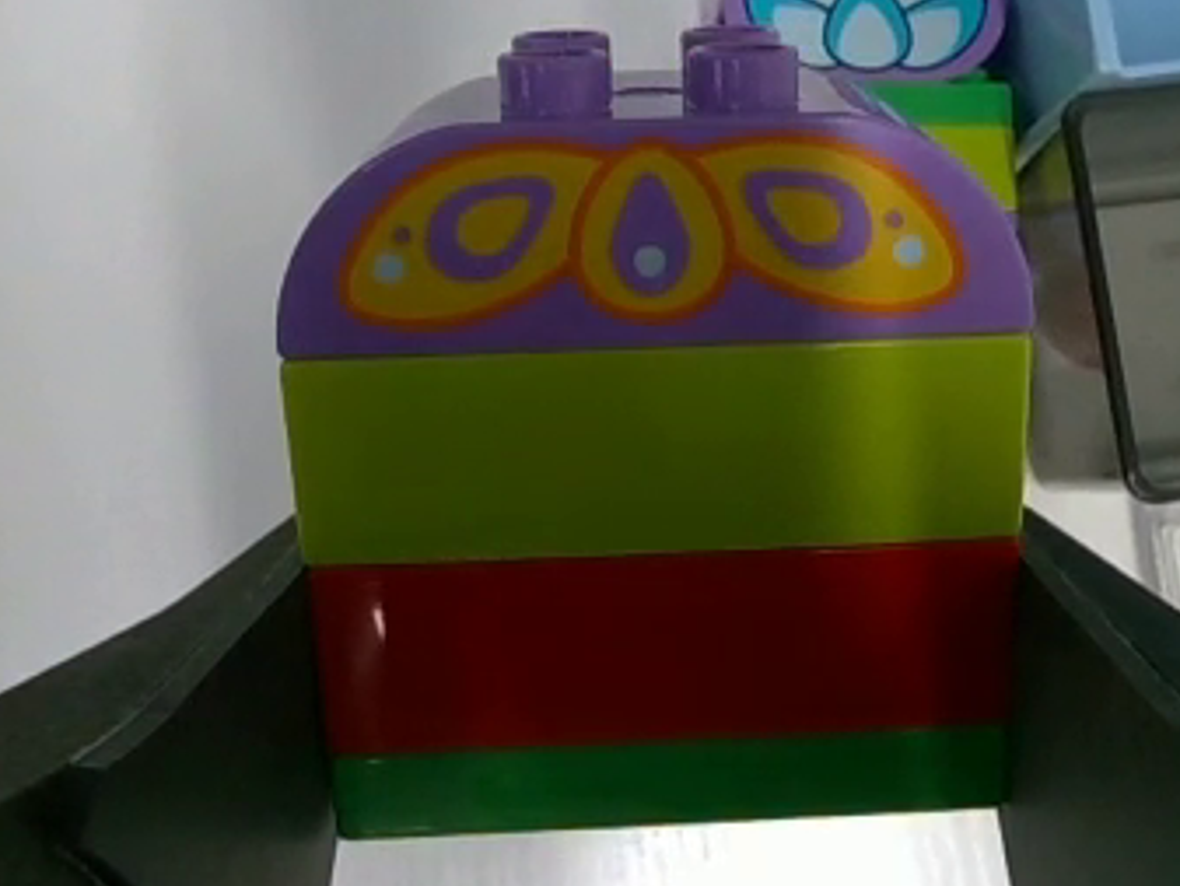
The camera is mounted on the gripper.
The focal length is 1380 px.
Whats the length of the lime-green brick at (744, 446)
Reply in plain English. It comes to about 6.2 cm.
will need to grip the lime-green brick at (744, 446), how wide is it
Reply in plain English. Around 1.8 cm, I'd say.
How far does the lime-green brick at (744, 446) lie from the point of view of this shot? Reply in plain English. I'd say 11.7 cm.
